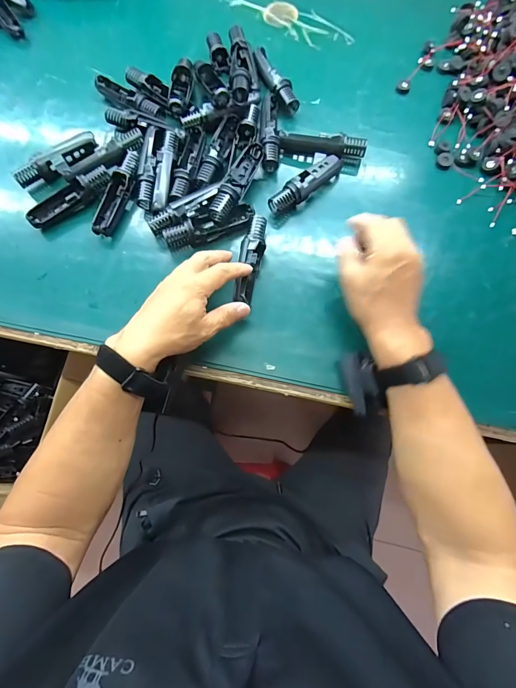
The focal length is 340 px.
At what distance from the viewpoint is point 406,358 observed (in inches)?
12.99

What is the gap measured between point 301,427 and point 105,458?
87.6 centimetres

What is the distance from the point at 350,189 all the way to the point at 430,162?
122 mm

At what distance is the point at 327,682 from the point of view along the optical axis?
0.721 ft

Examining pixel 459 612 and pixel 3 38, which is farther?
pixel 3 38

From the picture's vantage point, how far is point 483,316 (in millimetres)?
424

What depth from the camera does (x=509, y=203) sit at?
0.466 m

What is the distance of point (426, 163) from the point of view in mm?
488

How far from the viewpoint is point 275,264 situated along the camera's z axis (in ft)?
1.490

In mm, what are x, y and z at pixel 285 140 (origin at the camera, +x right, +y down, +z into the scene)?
(38, -280, 472)

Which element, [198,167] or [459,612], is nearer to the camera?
[459,612]

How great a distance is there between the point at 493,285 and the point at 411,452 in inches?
10.27

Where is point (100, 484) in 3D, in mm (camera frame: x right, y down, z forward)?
(-156, 139, 338)

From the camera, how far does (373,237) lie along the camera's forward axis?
0.353 meters

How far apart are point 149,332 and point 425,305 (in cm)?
33.4

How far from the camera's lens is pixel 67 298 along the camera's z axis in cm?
44.4

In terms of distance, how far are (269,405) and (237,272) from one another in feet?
2.770

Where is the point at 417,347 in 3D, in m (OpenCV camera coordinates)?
(0.157, 0.003, 0.340)

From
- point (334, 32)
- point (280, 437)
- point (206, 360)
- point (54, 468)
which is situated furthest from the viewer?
point (280, 437)

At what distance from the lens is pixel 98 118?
1.708 ft

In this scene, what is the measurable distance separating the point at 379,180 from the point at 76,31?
0.556 meters

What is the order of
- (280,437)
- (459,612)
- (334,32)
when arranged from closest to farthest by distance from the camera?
(459,612) < (334,32) < (280,437)

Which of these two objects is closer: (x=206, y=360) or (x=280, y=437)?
(x=206, y=360)
